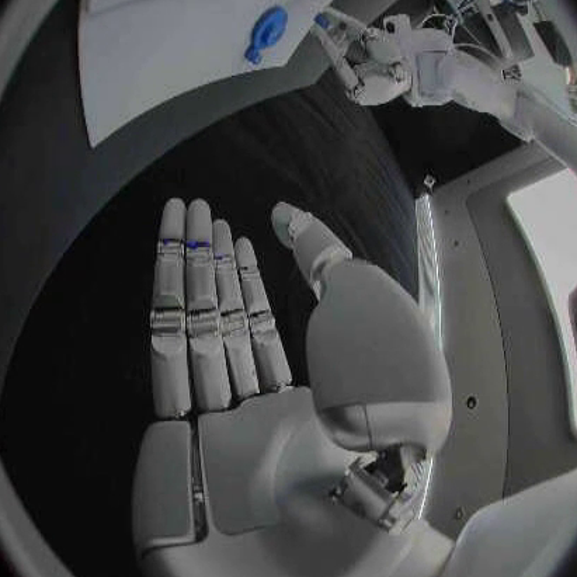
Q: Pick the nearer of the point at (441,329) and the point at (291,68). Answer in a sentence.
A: The point at (291,68) sits closer.
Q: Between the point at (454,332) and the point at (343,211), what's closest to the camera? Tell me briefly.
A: the point at (343,211)
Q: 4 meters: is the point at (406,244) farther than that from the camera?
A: nope
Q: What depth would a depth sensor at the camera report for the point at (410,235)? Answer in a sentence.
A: It's about 2.02 meters away.
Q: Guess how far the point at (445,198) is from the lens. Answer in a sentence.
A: It's 2.14 meters away.
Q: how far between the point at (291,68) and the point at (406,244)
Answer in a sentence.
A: They're about 1.97 meters apart.
